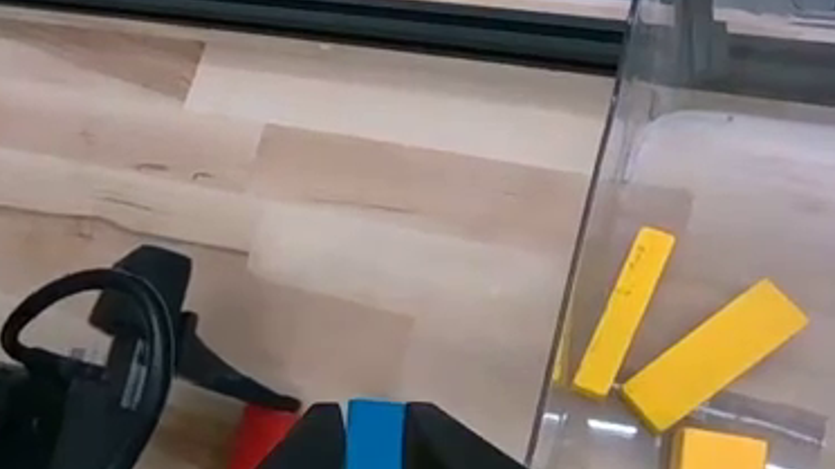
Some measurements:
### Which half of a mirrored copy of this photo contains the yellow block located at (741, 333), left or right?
Left.

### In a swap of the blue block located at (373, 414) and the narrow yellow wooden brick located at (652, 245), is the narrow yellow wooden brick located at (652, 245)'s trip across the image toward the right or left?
Left.

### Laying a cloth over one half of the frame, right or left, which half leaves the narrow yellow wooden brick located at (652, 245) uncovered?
Left.

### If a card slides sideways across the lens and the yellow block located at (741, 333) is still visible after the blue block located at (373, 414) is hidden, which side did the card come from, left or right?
Left.

